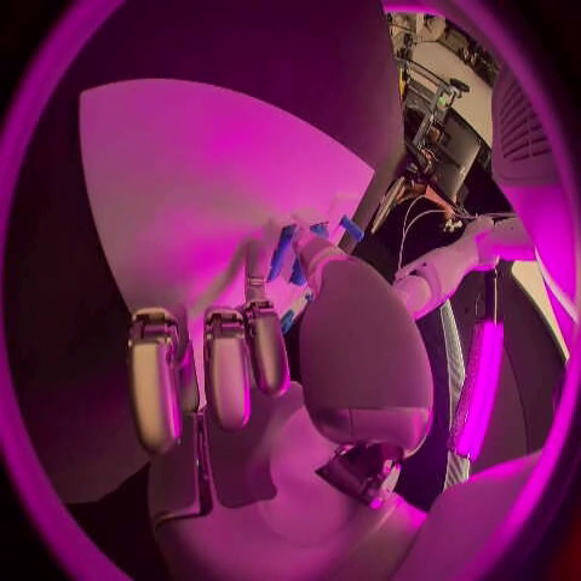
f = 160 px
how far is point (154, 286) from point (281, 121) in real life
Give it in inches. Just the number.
4.2
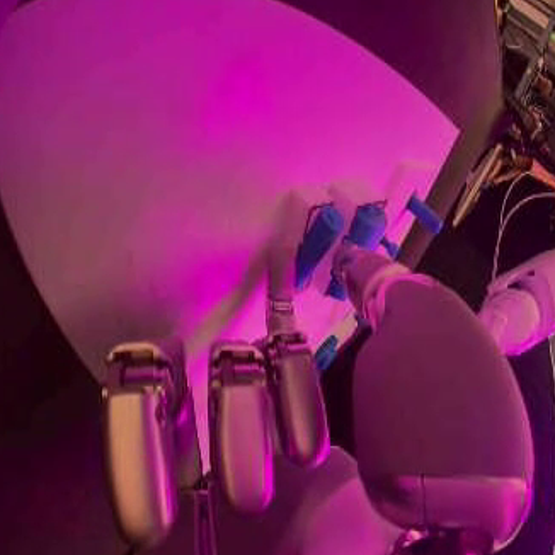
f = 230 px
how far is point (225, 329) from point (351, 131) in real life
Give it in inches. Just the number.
4.7
